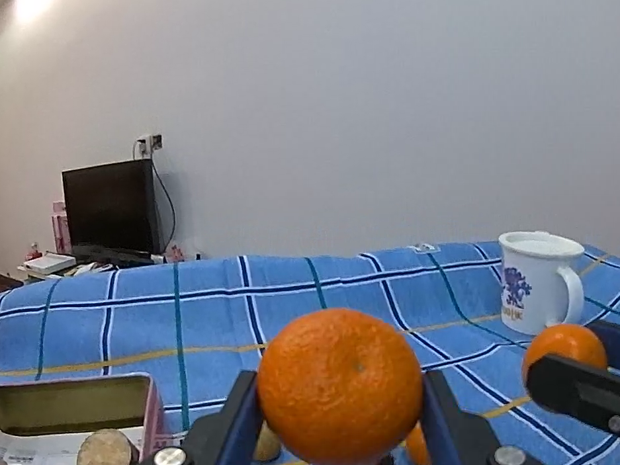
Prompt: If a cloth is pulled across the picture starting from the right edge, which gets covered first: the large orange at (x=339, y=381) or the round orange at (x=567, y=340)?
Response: the round orange

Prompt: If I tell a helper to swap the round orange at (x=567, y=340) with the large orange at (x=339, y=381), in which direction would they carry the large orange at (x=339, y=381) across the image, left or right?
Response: right

